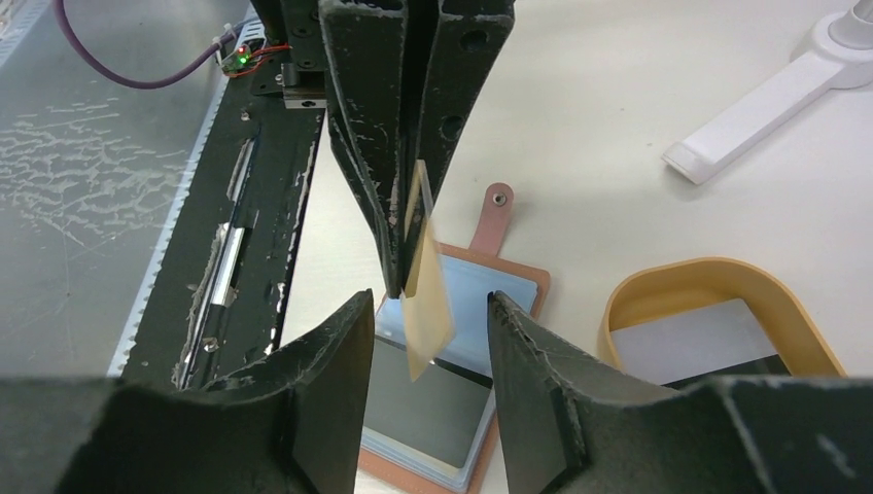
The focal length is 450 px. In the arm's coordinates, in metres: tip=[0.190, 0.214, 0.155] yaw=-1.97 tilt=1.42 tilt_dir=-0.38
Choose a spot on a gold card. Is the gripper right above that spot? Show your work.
Gold card: pixel (419, 314)
Where the gripper would land: (465, 391)
Error right in the picture ~ -0.010 m
Error up in the picture ~ 0.008 m
Picture right, in the arm's axes = (cos(yaw), sin(yaw)) = (cos(-1.97), sin(-1.97)) = (-0.389, -0.921)
Picture up, in the arm's axes = (-sin(yaw), cos(yaw)) = (0.921, -0.389)
Move = error right * picture right + error up * picture up = -0.010 * (-0.389, -0.921) + 0.008 * (0.921, -0.389) = (0.011, 0.006) m
Target = tip + move = (0.190, 0.214) + (0.011, 0.006) = (0.201, 0.220) m
Length of the move = sqrt(0.011**2 + 0.006**2) = 0.013 m
Lined up (within 0.02 m)? 0.013 < 0.02, so yes
